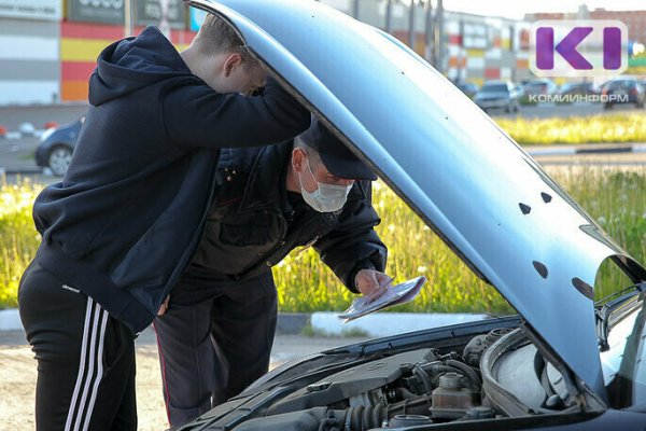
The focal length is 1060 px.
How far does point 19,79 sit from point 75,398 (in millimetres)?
37641

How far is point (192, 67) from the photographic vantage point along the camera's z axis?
116 inches

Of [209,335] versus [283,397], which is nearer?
[283,397]

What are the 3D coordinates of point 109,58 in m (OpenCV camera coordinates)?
(-0.58, -0.42, 2.88)

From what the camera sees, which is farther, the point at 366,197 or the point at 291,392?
the point at 366,197

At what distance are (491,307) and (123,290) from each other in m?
4.50

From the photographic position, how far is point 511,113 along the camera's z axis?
4575 centimetres

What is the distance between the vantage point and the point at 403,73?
2.71 meters

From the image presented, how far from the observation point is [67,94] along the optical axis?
4172cm

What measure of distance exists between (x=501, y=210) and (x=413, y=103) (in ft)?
1.20

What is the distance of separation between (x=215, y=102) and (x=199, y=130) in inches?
3.2

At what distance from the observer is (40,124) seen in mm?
35156

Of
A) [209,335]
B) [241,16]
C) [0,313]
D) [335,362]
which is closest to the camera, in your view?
[241,16]

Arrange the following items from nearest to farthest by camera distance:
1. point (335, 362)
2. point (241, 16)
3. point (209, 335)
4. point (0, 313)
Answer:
point (241, 16) < point (335, 362) < point (209, 335) < point (0, 313)

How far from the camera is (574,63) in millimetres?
17547

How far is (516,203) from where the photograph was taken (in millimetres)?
2457

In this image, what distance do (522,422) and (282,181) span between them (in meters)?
1.47

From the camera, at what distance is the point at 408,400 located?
2617mm

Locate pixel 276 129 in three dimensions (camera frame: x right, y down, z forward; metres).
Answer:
(-0.12, -0.22, 2.70)

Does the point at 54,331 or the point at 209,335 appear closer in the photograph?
the point at 54,331

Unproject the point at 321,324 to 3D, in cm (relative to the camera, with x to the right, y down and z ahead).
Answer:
(-1, 73, 708)

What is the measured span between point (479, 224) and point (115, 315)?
109cm

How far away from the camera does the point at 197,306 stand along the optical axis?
370 cm
